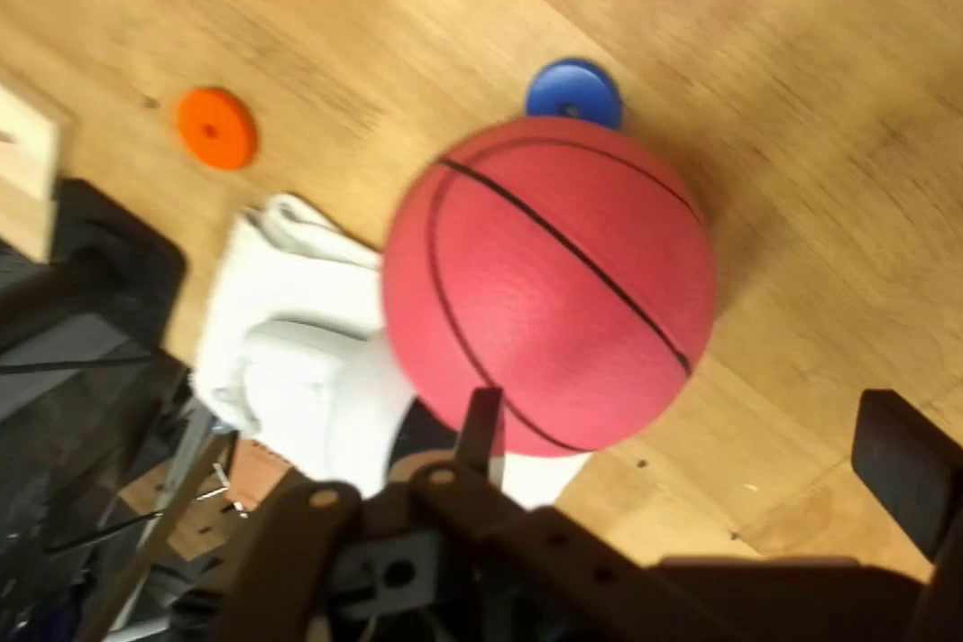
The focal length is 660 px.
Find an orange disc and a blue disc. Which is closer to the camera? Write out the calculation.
Orange disc: at (217, 129), depth ~ 29.5 cm
Blue disc: at (575, 90), depth ~ 24.5 cm
Comparison: 24.5 < 29.5
Closer to the camera: blue disc
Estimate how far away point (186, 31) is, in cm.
28.3
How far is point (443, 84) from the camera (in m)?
0.265
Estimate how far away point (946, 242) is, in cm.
24.6
